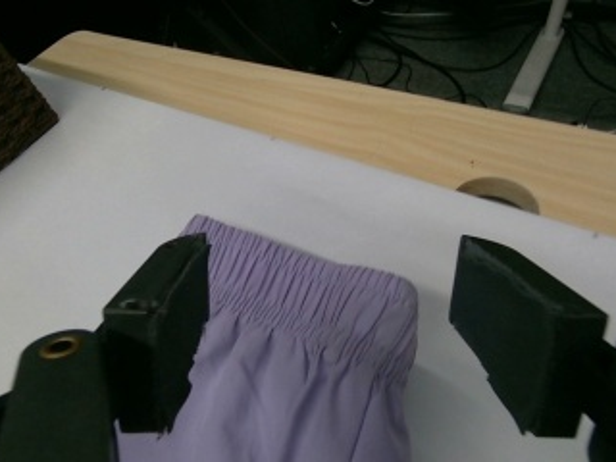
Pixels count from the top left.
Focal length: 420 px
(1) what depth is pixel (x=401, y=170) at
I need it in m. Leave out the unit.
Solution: 0.286
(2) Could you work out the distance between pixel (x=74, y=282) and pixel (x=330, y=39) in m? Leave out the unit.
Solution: 1.338
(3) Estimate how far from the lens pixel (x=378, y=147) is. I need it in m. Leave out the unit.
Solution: 0.303
